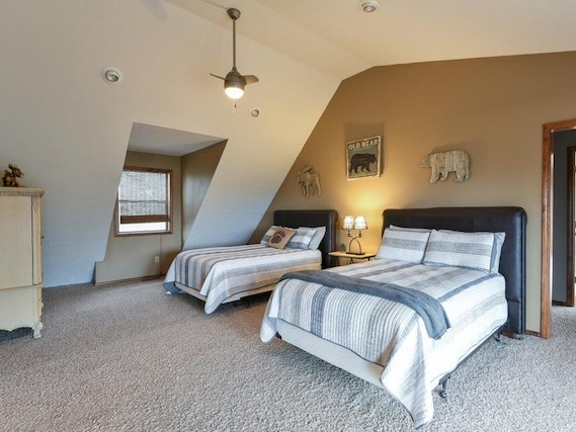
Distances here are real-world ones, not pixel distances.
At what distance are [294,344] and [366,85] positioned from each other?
3.51 m

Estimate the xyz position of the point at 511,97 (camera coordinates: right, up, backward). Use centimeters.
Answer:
(222, 117, -306)

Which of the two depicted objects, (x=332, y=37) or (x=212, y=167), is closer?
(x=332, y=37)

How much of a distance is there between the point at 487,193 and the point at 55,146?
476 cm

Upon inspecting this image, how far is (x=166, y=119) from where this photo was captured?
3967 millimetres

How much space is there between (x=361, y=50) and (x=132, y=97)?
8.45 ft

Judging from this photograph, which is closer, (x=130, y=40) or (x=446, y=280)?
(x=446, y=280)

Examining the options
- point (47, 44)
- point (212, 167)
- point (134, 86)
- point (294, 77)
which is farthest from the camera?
point (212, 167)

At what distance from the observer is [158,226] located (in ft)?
19.9

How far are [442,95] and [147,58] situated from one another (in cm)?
318

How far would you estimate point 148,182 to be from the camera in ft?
19.4

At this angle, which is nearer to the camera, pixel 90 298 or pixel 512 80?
pixel 512 80

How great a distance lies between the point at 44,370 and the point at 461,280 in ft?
10.8

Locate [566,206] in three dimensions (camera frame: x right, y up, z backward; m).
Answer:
(3.57, 0.12, -3.92)

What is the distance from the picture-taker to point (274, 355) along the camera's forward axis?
2.71 m

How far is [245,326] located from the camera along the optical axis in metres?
3.40

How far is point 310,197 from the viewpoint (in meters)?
5.29

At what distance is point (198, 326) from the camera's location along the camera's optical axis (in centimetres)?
342

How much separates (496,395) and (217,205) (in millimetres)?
4449

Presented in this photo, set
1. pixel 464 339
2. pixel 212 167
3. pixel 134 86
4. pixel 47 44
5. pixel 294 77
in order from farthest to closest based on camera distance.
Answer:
pixel 212 167
pixel 294 77
pixel 134 86
pixel 47 44
pixel 464 339

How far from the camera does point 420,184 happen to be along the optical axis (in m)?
3.78

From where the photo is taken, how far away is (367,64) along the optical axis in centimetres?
409

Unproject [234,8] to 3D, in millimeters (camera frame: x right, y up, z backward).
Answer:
(-461, 1801, -2779)
